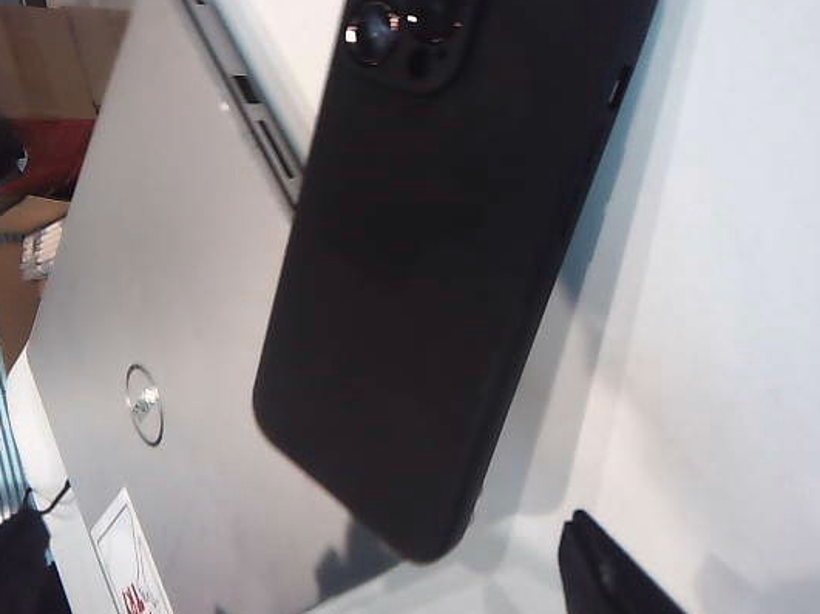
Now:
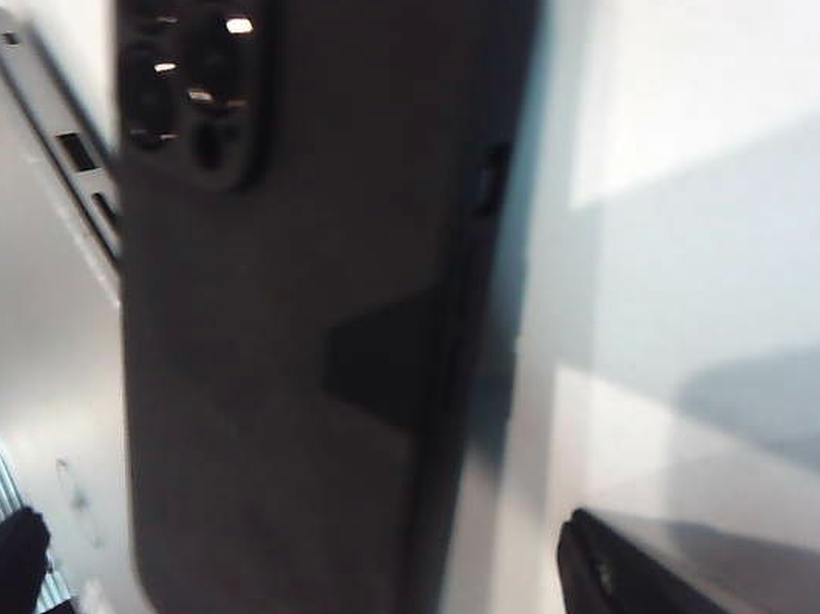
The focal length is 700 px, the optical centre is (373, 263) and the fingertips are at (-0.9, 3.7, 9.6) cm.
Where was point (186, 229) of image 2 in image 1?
[384, 122]
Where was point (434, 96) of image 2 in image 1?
[594, 33]
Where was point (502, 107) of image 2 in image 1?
[632, 44]
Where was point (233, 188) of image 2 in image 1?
[435, 91]
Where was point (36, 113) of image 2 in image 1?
[220, 57]
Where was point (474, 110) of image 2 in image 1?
[619, 41]
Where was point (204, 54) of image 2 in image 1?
[429, 5]
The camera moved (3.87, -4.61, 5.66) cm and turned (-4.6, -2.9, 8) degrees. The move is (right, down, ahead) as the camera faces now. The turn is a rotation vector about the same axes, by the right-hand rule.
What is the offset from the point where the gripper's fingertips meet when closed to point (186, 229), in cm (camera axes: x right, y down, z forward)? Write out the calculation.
Same point in image 1: (384, 122)
Lens distortion: small
Corrected for the turn = (384, 122) rotated by (4.6, 2.9, -8) degrees = (396, 60)
Shift in x = 396 − 186 = 210 px
Pixels from centre = 396 − 373 = 23 px
Depth = (focal length × move right − pixels from centre × move ahead) ÷ shift = (700 × 3.87 − 23 × 5.66) ÷ 210 = (2709 − 130.18) ÷ 210 = 2578.82 ÷ 210 = 12.3 cm
Right of the camera = (x − centre x) × depth ÷ focal length = (186 − 373) × 12.3 ÷ 700 = -3.3 cm
Down from the camera = (y − centre y) × depth ÷ focal length = (229 − 263) × 12.3 ÷ 700 = -0.6 cm
From the fingertips = (right, down, depth) − fingertips = (-3.3, -0.6, 12.3) − (-0.9, 3.7, 9.6) = (-2.4, -4.3, 2.7) cm
If I closed now, would that point be between the fingertips? no
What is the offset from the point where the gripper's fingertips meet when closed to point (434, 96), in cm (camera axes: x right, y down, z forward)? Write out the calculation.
Same point in image 1: (594, 33)
Lens distortion: small
Corrected for the turn = (594, 33) rotated by (4.6, 2.9, -8) degrees = (601, -68)
Shift in x = 601 − 434 = 167 px
Pixels from centre = 601 − 373 = 228 px
Depth = (focal length × move right − pixels from centre × move ahead) ÷ shift = (700 × 3.87 − 228 × 5.66) ÷ 167 = (2709 − 1290.48) ÷ 167 = 1418.52 ÷ 167 = 8.5 cm
Right of the camera = (x − centre x) × depth ÷ focal length = (434 − 373) × 8.5 ÷ 700 = 0.7 cm
Down from the camera = (y − centre y) × depth ÷ focal length = (96 − 263) × 8.5 ÷ 700 = -2.0 cm
From the fingertips = (right, down, depth) − fingertips = (0.7, -2.0, 8.5) − (-0.9, 3.7, 9.6) = (1.6, -5.7, -1.1) cm
If I closed now, would that point be between the fingertips? no
